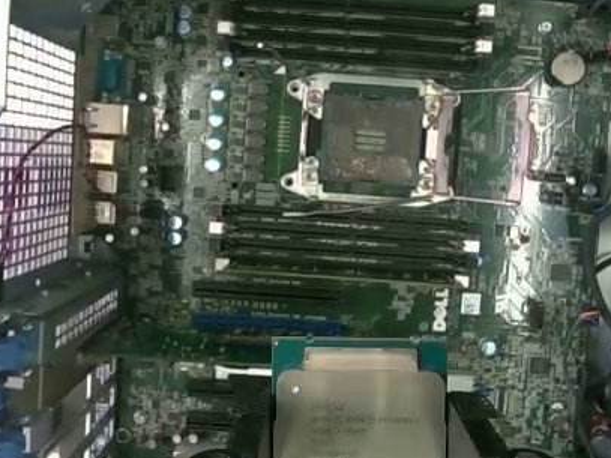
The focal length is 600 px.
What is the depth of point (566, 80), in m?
0.35
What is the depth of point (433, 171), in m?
0.35
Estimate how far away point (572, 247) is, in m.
0.36
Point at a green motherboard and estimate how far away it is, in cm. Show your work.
Position in the image: (347, 161)
Edge pixels: (107, 222), (583, 228)
Span in the image = √((583 − 107)² + (228 − 222)²) = 476 px
Actual span ≈ 28.6 cm
Depth = focal length × actual span / span in the image = 600 × 28.6 / 476 = 36.1 cm
